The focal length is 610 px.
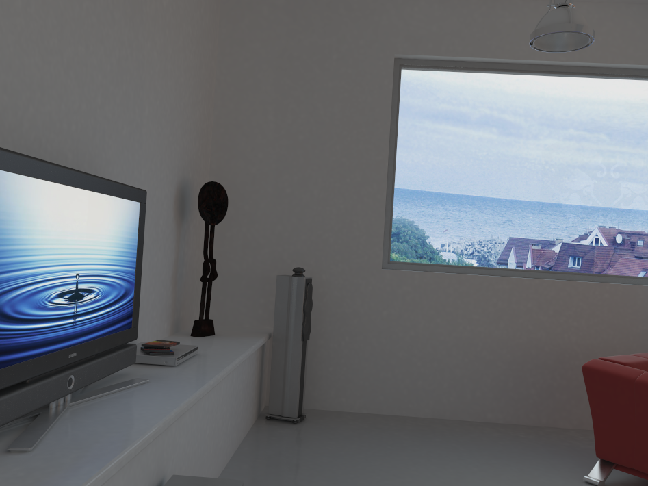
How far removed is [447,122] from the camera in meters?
5.16

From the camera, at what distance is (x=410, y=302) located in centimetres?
502

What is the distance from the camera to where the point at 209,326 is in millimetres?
4451

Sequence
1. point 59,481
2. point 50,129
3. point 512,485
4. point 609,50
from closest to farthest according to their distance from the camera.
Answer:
point 59,481
point 50,129
point 512,485
point 609,50

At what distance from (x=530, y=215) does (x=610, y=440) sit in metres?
2.01

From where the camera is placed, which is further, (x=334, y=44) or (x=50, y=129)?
(x=334, y=44)

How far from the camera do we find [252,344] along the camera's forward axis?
4.16 m

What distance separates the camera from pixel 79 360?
7.99 feet

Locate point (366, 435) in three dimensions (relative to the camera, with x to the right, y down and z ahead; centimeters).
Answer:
(31, 140, 441)

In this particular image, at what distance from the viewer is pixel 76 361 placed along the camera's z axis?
242 centimetres

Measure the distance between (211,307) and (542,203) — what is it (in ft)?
9.58

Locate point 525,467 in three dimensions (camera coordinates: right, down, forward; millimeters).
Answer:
(1310, 1454, 3913)

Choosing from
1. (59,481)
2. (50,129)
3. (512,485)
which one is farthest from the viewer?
(512,485)

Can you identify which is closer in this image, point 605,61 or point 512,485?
point 512,485

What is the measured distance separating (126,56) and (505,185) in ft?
10.5

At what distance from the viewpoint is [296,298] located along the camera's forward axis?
463cm

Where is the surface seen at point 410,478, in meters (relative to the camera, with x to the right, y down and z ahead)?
(0.52, 1.40, 3.60)

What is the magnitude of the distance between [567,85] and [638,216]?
1.25 metres

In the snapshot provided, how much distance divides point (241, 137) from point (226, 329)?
161 centimetres

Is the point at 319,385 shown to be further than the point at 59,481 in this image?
Yes

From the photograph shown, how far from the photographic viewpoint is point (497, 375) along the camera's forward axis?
4.96 m

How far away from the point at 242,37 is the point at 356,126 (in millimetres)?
1230

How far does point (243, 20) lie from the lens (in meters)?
5.16
